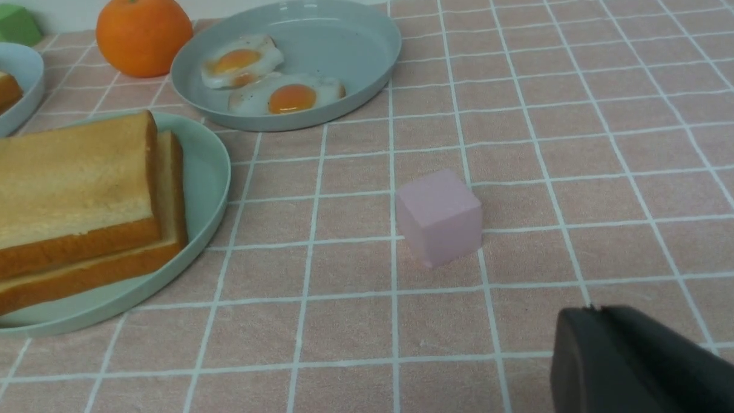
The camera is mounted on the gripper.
am i right that the point at (x=418, y=57) is further from camera than the point at (x=42, y=140)
Yes or no?
yes
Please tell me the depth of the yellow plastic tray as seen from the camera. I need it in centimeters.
I can't find the yellow plastic tray in this picture.
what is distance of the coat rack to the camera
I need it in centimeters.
I don't see any coat rack in this image.
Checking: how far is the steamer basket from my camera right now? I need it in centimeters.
I can't tell, because I don't see any steamer basket.
